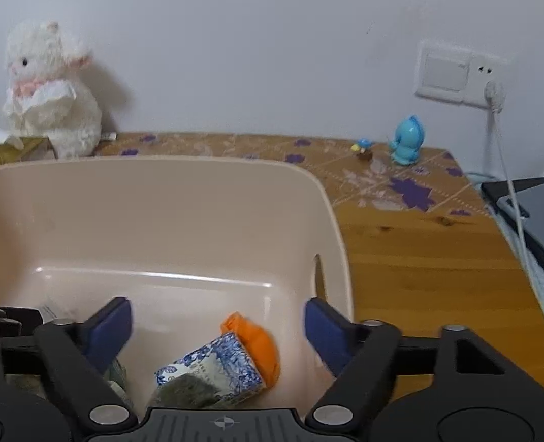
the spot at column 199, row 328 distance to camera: 29.3 cm
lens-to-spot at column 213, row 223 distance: 30.4 cm
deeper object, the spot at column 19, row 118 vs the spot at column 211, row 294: the spot at column 19, row 118
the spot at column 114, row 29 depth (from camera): 50.3 cm
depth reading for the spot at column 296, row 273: 30.1 cm
